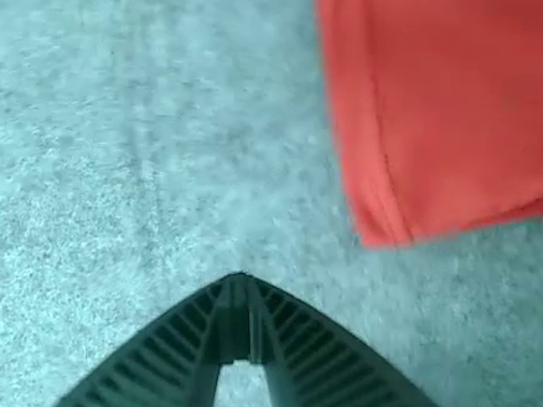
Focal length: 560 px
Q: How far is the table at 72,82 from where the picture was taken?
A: 22.4 cm
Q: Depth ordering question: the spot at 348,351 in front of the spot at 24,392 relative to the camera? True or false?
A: True
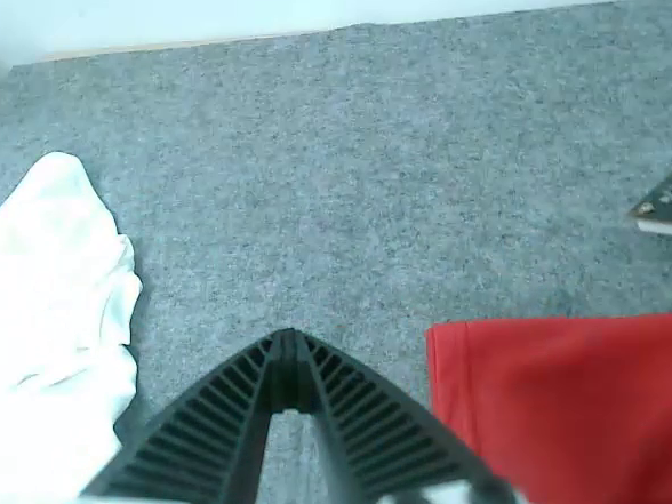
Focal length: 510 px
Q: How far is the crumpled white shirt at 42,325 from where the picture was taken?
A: 33.9 cm
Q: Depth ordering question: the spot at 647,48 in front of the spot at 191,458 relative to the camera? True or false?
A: False
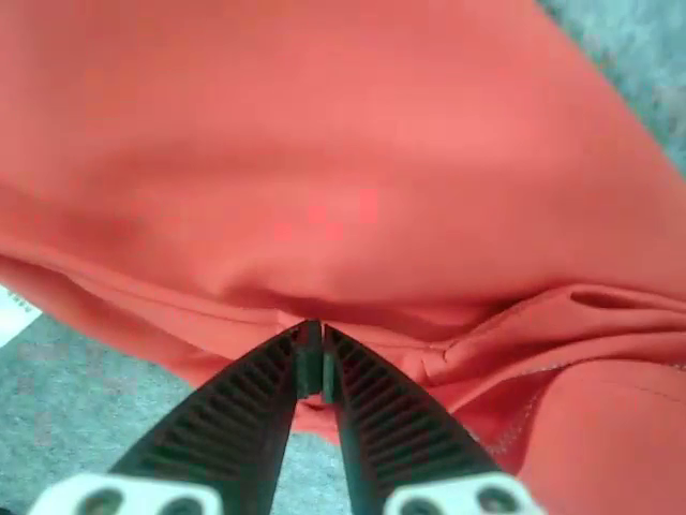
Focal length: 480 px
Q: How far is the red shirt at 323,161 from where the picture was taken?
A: 11.4 cm
